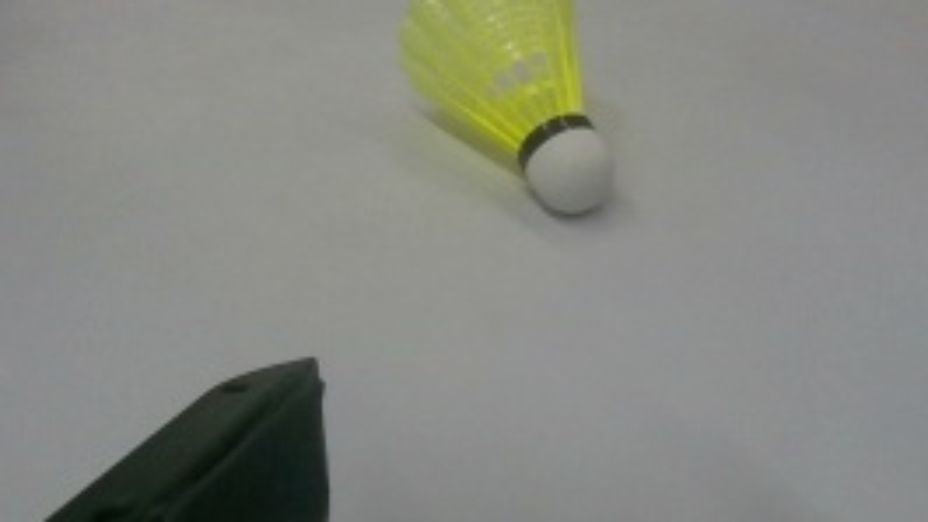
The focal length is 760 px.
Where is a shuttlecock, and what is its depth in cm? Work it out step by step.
Pixel: (488, 50)
Opposite edges: (437, 102), (580, 68)
Size in the image = √((580 − 437)² + (102 − 68)²) = 147 px
True size ≈ 4.9 cm
Distance from the camera = focal length × true size ÷ size in the image = 760 × 4.9 ÷ 147 = 25.3 cm
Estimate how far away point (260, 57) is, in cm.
29.6
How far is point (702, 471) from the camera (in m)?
0.18
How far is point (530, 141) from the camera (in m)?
0.23
